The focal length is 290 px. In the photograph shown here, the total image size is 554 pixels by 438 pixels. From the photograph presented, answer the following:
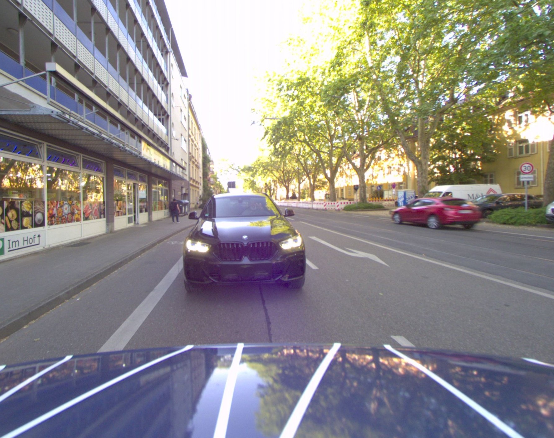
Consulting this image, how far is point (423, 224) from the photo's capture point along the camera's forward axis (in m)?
14.5

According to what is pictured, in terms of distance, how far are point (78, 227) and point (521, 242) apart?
15.0 m

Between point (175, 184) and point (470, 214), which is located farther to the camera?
point (175, 184)

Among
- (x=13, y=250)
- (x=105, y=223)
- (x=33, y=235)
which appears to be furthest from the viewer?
(x=105, y=223)

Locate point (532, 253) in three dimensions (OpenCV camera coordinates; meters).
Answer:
(6.89, 0.89, 8.97)

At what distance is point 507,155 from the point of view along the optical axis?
31.6 metres

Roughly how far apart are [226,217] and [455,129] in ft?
118

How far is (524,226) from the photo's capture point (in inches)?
624

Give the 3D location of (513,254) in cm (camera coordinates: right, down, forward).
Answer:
(617, 90, 864)

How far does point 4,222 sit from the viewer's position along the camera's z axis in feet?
18.9

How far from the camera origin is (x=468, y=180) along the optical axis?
103 ft

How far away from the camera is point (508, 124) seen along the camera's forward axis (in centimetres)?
3108

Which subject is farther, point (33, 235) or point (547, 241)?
point (547, 241)

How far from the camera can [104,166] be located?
10797 mm

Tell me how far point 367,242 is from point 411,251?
2.00 meters

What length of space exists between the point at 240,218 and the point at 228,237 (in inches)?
117

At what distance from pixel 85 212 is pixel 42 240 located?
2.43 m

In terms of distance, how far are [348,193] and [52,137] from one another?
66.1 m

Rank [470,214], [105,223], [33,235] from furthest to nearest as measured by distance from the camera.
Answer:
[470,214] > [105,223] > [33,235]

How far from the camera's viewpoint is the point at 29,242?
6579 mm

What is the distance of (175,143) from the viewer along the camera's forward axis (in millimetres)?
25980

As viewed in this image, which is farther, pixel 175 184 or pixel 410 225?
pixel 175 184

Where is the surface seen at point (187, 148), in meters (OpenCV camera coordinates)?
(-11.37, -8.73, 33.77)
